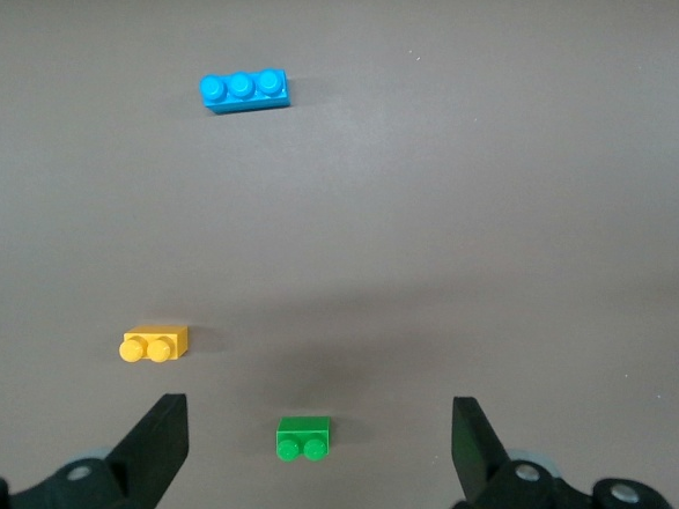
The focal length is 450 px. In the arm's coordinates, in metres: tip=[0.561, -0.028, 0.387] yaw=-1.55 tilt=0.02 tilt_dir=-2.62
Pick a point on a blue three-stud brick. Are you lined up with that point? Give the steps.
Blue three-stud brick: at (244, 91)
Where the gripper would land: (340, 254)
Error right in the picture ≈ -0.100 m
Error up in the picture ≈ 0.188 m
Picture right, in the arm's axes = (cos(yaw), sin(yaw)) = (cos(-1.55), sin(-1.55)) = (0.021, -1.000)
Picture up, in the arm's axes = (-sin(yaw), cos(yaw)) = (1.000, 0.021)
Move = error right × picture right + error up × picture up = -0.100 × (0.021, -1.000) + 0.188 × (1.000, 0.021) = (0.186, 0.104) m
New position = tip + move = (0.561, -0.028) + (0.186, 0.104) = (0.747, 0.076) m
Length of the move = √(0.186² + 0.104²) = 0.213 m
Lined up (within 0.02 m)? 0.213 ≥ 0.02, so no
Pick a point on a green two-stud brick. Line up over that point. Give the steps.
Green two-stud brick: at (302, 437)
Where the gripper would land: (340, 254)
Error right in the picture ≈ -0.049 m
Error up in the picture ≈ -0.213 m
Picture right, in the arm's axes = (cos(yaw), sin(yaw)) = (cos(-1.55), sin(-1.55)) = (0.021, -1.000)
Picture up, in the arm's axes = (-sin(yaw), cos(yaw)) = (1.000, 0.021)
Move = error right × picture right + error up × picture up = -0.049 × (0.021, -1.000) + (-0.213) × (1.000, 0.021) = (-0.214, 0.045) m
New position = tip + move = (0.561, -0.028) + (-0.214, 0.045) = (0.347, 0.017) m
Length of the move = √((-0.214)² + 0.045²) = 0.219 m
Already lined up (within 0.02 m)? 0.219 ≥ 0.02, so no
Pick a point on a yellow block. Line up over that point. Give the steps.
Yellow block: at (156, 345)
Where the gripper would land: (340, 254)
Error right in the picture ≈ -0.210 m
Error up in the picture ≈ -0.093 m
Picture right, in the arm's axes = (cos(yaw), sin(yaw)) = (cos(-1.55), sin(-1.55)) = (0.021, -1.000)
Picture up, in the arm's axes = (-sin(yaw), cos(yaw)) = (1.000, 0.021)
Move = error right × picture right + error up × picture up = -0.210 × (0.021, -1.000) + (-0.093) × (1.000, 0.021) = (-0.097, 0.208) m
New position = tip + move = (0.561, -0.028) + (-0.097, 0.208) = (0.464, 0.180) m
Length of the move = √((-0.097)² + 0.208²) = 0.230 m
Already lined up (within 0.02 m)? 0.230 ≥ 0.02, so no
